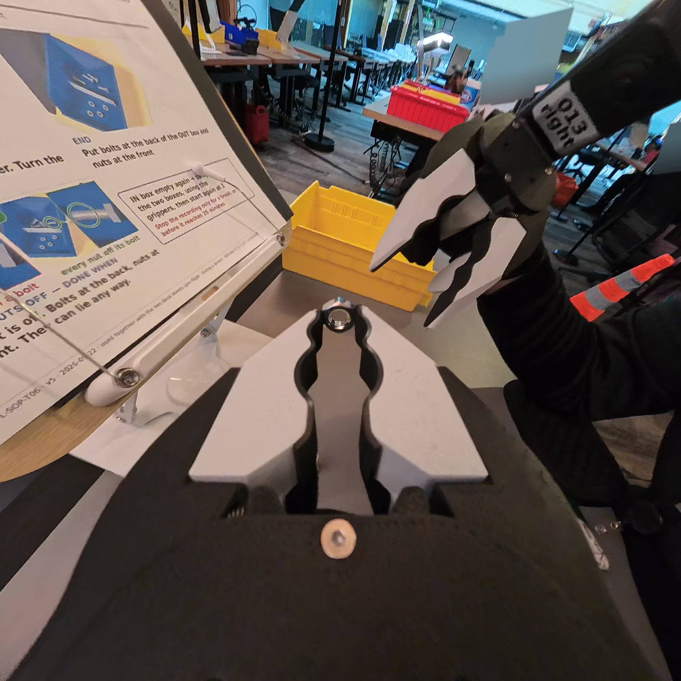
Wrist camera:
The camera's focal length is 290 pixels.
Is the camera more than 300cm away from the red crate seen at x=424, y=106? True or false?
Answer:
false
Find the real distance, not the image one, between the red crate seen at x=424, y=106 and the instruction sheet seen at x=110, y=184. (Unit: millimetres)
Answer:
Looks like 1765mm.
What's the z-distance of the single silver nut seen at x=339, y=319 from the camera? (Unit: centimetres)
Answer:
Roughly 14.5cm from the viewpoint.
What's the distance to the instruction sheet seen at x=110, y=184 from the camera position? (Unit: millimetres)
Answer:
I'd say 191mm.
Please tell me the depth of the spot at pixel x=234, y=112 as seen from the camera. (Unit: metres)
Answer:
Around 2.674m.
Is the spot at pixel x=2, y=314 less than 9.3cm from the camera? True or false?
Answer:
false
